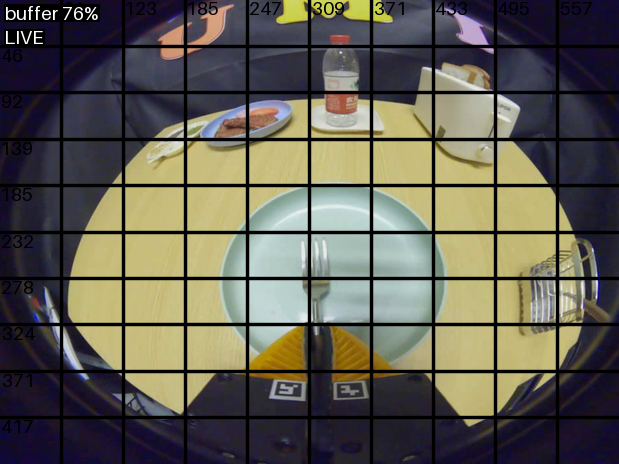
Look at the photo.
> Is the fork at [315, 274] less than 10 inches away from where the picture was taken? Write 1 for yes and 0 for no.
1
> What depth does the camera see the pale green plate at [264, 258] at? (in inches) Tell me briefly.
Around 7.9 inches.
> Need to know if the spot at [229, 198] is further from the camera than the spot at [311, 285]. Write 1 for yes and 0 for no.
1
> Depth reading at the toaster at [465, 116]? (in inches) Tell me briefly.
Roughly 7.5 inches.
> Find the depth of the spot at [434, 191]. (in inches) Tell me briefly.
Approximately 9.6 inches.
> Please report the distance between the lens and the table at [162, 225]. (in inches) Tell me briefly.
That's 9.8 inches.
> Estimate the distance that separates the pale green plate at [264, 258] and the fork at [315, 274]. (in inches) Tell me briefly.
Close to 2.1 inches.
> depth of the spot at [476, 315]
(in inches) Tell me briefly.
About 5.8 inches from the camera.
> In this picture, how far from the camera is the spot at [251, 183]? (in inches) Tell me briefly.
About 10.8 inches from the camera.
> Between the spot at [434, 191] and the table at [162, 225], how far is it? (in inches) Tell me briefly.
That's roughly 15.4 inches.
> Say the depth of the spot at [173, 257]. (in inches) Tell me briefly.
Somewhere near 8.6 inches.
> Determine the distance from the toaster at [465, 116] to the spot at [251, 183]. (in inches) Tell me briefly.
I get 13.6 inches.
